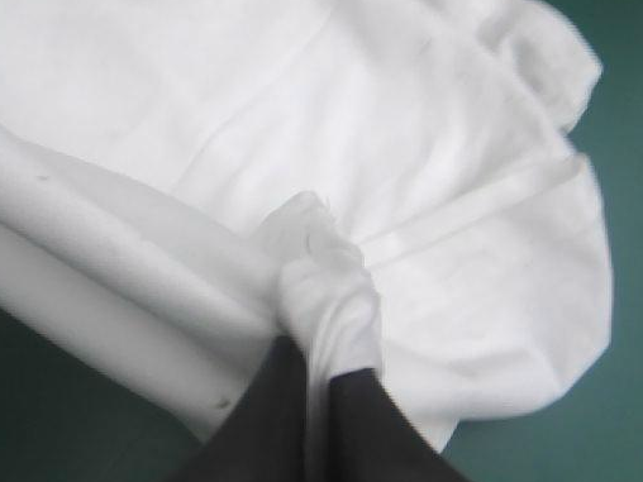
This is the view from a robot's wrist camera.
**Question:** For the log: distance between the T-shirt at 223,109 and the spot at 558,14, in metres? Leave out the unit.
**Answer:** 0.17

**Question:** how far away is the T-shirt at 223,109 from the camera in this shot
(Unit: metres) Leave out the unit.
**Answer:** 0.26

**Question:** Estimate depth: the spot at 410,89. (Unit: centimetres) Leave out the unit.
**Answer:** 28

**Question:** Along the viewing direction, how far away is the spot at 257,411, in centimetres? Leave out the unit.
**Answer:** 9

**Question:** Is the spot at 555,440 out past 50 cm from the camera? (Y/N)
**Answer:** N

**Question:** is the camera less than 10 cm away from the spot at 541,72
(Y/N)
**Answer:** N

